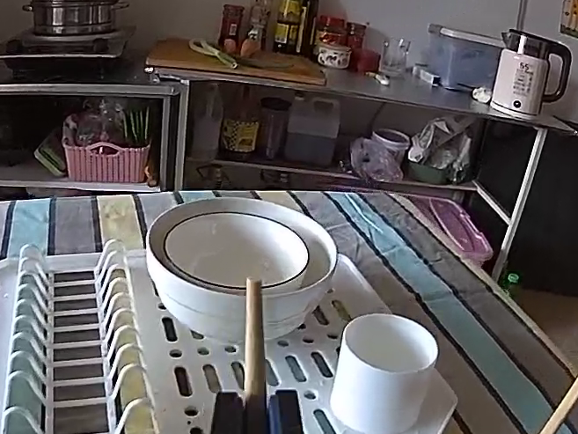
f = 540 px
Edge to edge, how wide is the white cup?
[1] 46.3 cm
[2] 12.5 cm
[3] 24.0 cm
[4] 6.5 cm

4

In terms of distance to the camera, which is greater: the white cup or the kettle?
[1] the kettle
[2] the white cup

1

